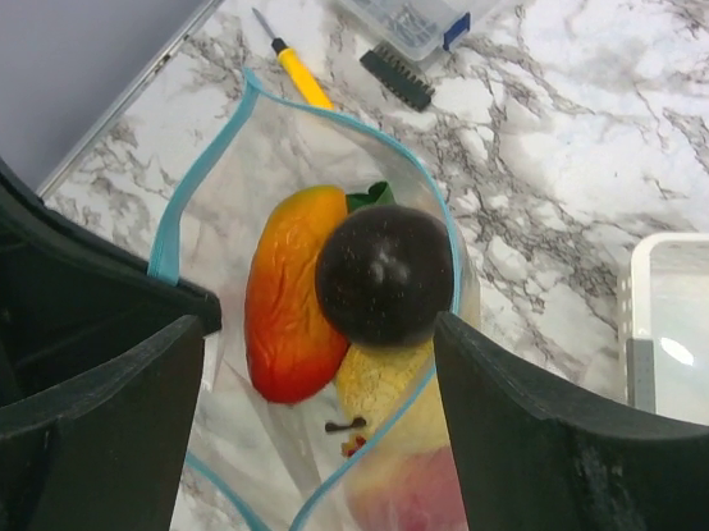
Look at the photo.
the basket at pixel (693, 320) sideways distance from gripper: Right: 10.4 inches.
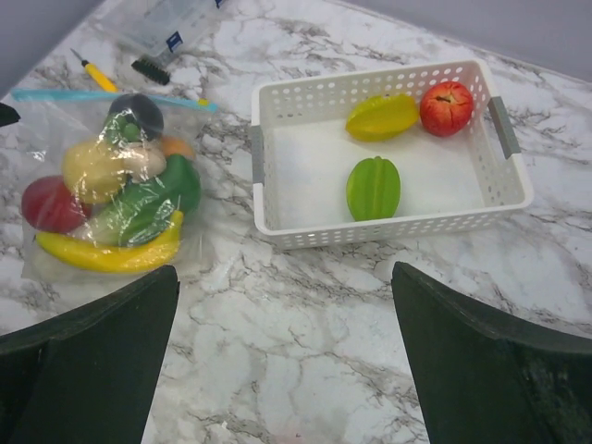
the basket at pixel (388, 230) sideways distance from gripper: Right: 4.4 inches.
